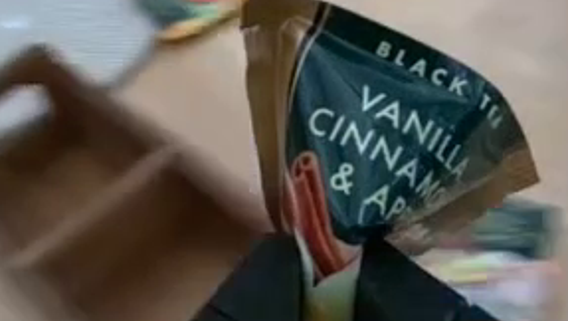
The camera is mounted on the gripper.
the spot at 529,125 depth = 293mm
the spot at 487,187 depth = 105mm
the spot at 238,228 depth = 269mm
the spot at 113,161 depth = 302mm
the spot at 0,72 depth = 268mm
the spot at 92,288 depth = 252mm
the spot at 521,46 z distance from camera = 329mm
